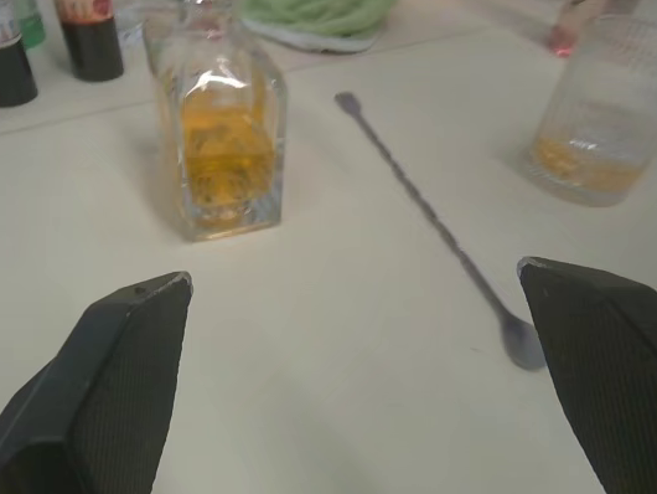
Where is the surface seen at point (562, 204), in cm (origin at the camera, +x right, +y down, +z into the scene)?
(14.7, -2.7, 31.3)

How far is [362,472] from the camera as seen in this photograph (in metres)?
0.179

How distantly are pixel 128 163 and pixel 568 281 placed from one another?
0.919 feet

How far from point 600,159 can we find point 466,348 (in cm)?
15.5

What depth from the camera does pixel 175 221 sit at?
266 millimetres

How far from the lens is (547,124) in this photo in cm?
30.8

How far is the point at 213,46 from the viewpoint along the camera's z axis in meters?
0.219

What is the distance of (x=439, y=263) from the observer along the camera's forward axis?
10.32 inches

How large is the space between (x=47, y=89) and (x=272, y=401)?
1.016 feet

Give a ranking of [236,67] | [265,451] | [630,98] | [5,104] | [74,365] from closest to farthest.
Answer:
[74,365] → [265,451] → [236,67] → [630,98] → [5,104]

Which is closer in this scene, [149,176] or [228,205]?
[228,205]

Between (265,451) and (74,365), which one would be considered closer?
(74,365)

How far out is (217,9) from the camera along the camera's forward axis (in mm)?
219

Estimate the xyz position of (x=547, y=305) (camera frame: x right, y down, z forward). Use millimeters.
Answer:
(40, 11, 91)

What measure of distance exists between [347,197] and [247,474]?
169 millimetres

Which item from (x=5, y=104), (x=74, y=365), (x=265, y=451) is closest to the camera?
(x=74, y=365)

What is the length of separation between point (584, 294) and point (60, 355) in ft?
0.257

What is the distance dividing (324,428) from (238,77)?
15.4cm

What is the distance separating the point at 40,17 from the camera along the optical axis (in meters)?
0.395

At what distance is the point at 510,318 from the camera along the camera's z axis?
238mm

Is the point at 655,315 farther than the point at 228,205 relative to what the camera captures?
No

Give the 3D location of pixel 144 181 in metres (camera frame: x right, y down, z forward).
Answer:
(-0.111, -0.039, 0.289)

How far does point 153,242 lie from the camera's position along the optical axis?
9.96 inches
